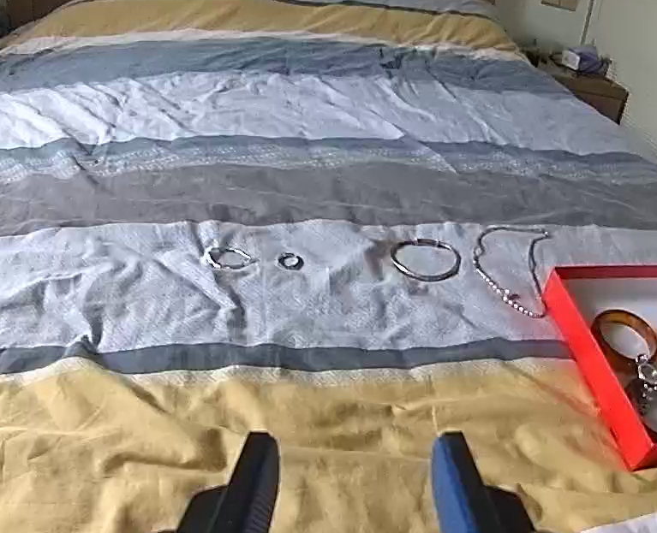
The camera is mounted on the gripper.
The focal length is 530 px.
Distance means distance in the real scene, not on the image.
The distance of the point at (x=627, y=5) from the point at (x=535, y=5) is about 39 centimeters.
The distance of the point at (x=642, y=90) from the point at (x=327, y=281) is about 179 centimeters.
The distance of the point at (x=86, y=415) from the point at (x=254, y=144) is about 48 centimeters.
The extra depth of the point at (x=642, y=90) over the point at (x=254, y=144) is 93 centimeters.
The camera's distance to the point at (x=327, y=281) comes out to 48 centimeters.
